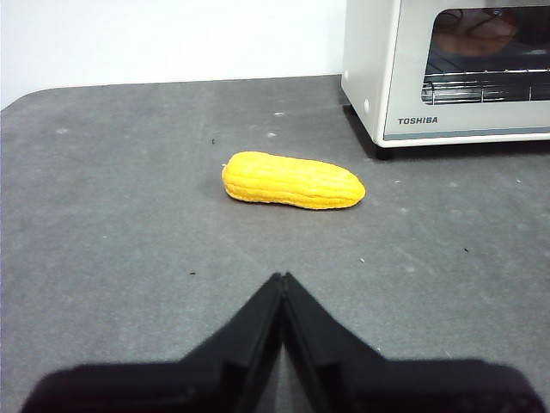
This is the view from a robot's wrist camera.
From the lens, the spot at (469,329) is about 25.0 cm away.
The camera is separated from the spot at (115,226) by 35.2 cm.
The segment joining the spot at (183,149) and the spot at (469,329) has a length of 36.7 cm.
The estimated distance from the spot at (13,38) to the spot at (397,345) is 75.5 cm.
Taking the spot at (183,149) as the reference, the spot at (13,38) is farther away by 16.6 cm.
